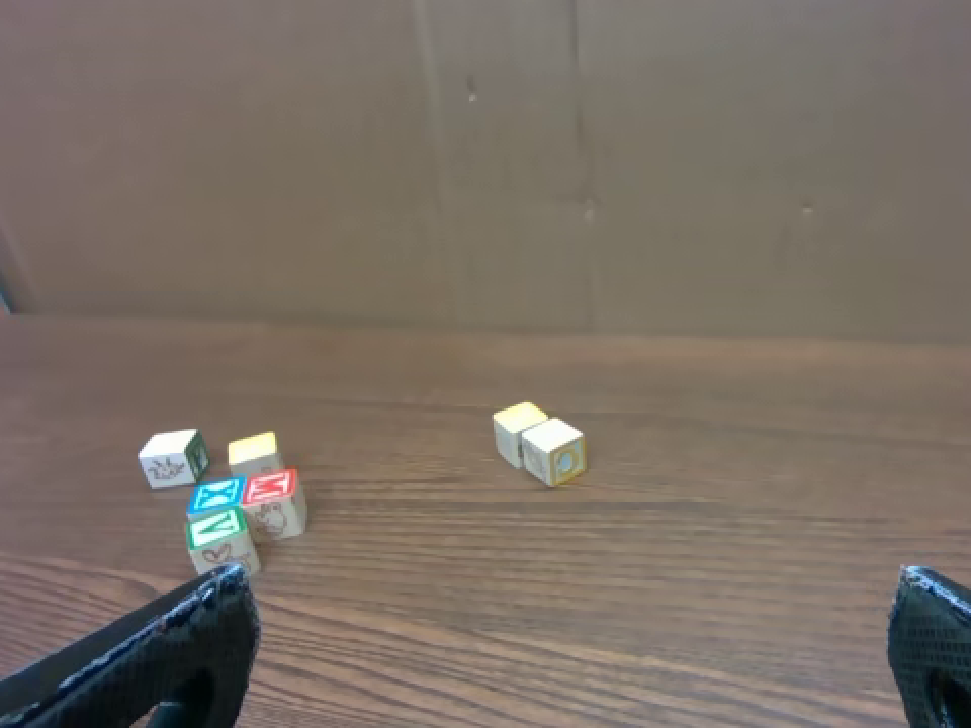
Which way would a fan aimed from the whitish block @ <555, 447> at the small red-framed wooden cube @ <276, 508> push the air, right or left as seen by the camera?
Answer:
left
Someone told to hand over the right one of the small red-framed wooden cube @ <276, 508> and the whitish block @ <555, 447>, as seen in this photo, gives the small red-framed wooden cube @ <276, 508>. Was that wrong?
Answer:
yes
